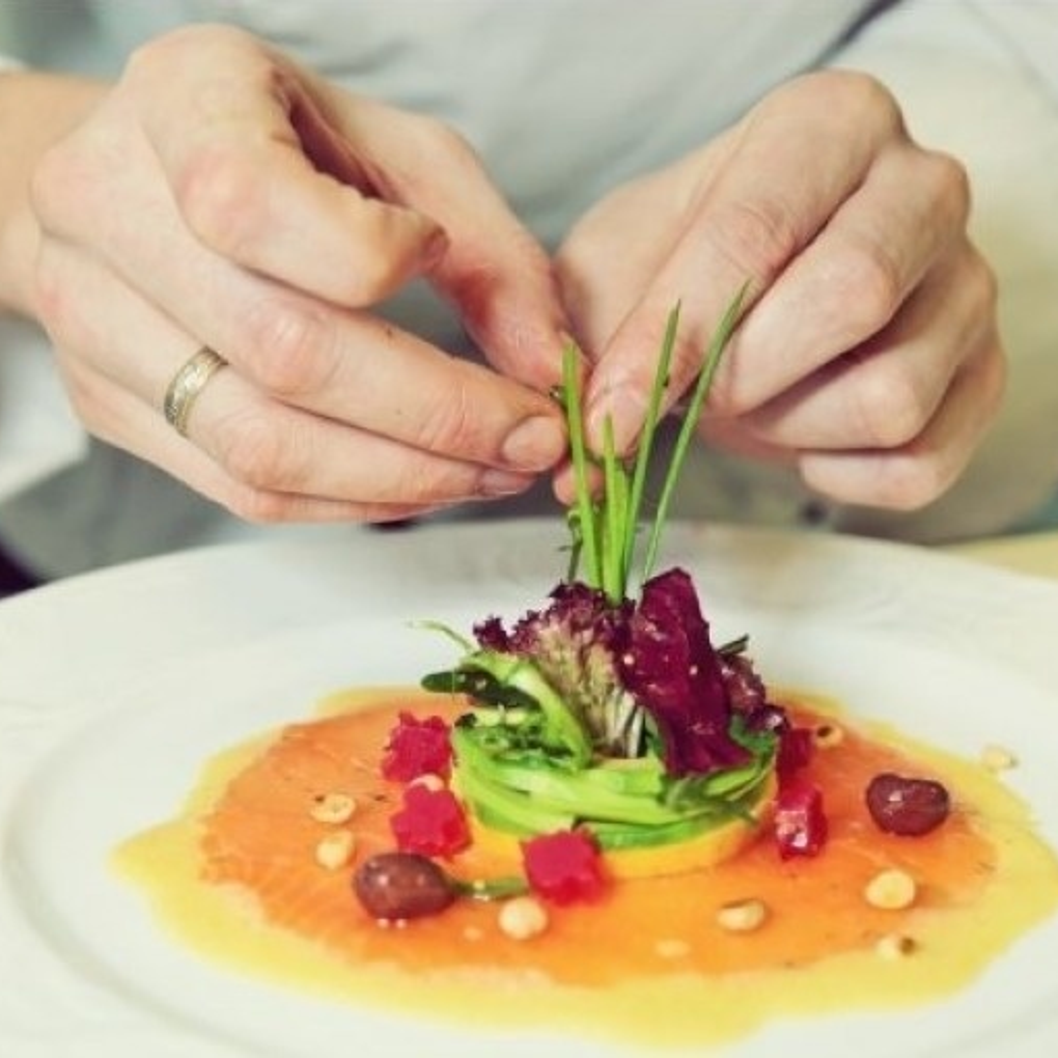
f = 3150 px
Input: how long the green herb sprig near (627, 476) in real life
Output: 2.9 in.
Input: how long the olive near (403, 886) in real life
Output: 0.8 in.
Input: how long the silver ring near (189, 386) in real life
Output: 0.7 in.
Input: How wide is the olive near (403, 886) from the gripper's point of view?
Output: 0.5 in.
